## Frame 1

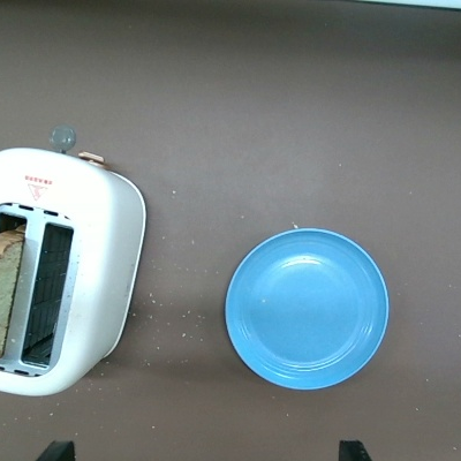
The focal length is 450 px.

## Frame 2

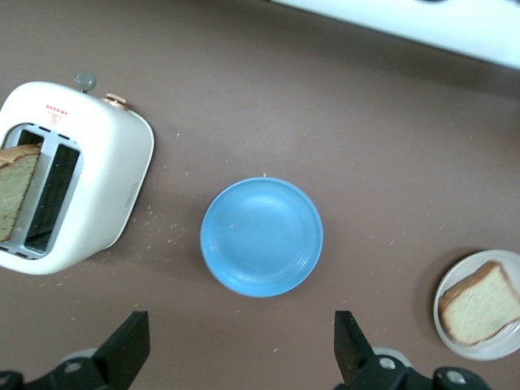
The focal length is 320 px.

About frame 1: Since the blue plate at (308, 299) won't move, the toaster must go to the right in the image to meet it.
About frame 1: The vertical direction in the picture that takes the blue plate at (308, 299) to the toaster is up.
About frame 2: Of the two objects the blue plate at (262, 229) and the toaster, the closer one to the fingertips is the toaster.
